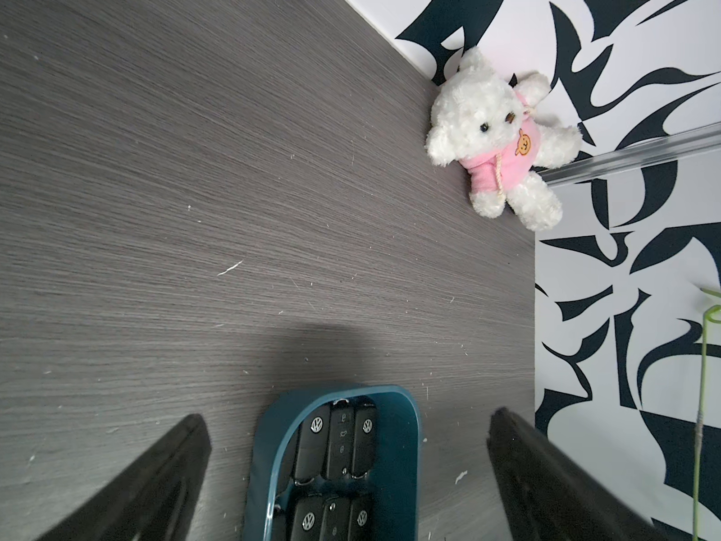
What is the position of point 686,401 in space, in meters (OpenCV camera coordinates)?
(0.587, 0.220, 0.584)

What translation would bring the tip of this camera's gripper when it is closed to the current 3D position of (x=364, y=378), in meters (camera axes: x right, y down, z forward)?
(0.010, 0.071, 0.264)

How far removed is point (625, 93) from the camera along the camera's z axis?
1.802ft

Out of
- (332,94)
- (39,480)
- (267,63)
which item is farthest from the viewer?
(332,94)

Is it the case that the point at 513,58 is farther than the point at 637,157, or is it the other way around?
the point at 637,157

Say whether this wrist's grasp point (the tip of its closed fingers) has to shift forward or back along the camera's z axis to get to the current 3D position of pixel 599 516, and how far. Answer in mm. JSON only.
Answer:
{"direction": "back", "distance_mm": 34}

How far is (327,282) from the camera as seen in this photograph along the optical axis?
33.1cm

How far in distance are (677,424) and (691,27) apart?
611 mm

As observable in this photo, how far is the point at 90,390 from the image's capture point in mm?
194

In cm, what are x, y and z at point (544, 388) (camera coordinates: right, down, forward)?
(42.8, 25.7, 73.9)

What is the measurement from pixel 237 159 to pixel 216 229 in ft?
0.214

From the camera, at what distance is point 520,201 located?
21.89 inches

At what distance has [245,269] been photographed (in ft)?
0.883

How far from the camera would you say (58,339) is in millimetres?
184

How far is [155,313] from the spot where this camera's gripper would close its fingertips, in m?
0.196

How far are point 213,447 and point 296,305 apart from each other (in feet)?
0.429

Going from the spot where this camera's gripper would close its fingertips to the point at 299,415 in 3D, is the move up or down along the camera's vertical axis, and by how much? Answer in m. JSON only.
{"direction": "down", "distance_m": 0.053}

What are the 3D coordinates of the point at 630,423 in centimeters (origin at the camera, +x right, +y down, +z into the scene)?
(52.8, 28.1, 63.2)

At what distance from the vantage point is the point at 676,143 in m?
0.632

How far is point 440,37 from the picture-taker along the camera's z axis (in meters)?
0.462

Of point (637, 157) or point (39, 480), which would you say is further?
point (637, 157)

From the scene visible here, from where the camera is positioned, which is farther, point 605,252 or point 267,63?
point 605,252

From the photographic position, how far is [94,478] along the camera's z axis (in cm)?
19.4

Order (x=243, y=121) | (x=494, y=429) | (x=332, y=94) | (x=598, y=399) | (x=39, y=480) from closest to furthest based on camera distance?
(x=494, y=429)
(x=39, y=480)
(x=243, y=121)
(x=332, y=94)
(x=598, y=399)

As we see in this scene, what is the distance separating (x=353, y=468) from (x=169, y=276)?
242 mm

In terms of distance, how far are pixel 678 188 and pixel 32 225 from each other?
963 mm

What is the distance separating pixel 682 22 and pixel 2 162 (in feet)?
2.496
